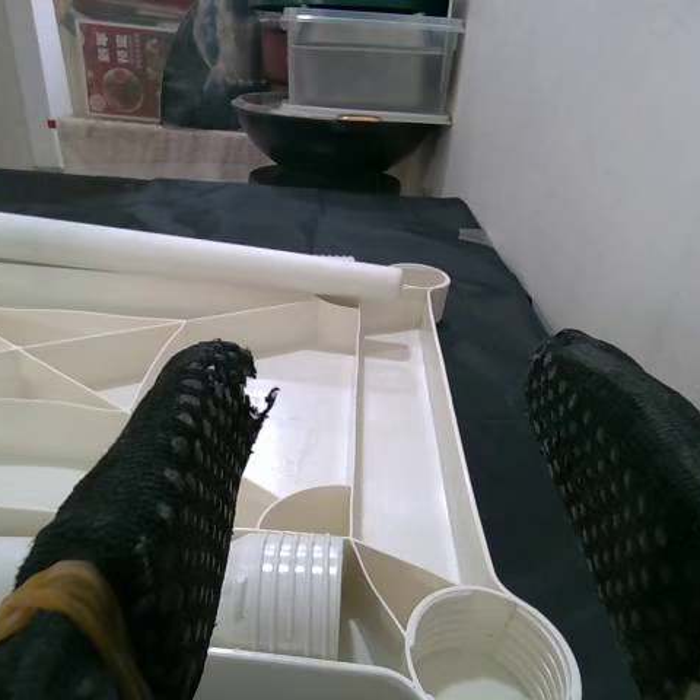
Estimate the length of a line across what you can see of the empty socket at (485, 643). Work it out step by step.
True size ≈ 5.1 cm
Edge pixels: (406, 643), (565, 643)
Size in the image = 565 - 406 = 159 px
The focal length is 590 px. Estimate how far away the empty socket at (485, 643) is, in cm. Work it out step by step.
Distance from the camera = focal length × true size / size in the image = 590 × 5.1 / 159 = 18.9 cm
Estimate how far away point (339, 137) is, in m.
0.908
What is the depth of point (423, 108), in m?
0.898
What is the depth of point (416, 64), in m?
0.870
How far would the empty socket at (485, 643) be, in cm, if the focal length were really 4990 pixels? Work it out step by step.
Distance from the camera = focal length × true size / size in the image = 4990 × 5.1 / 159 = 160.1 cm
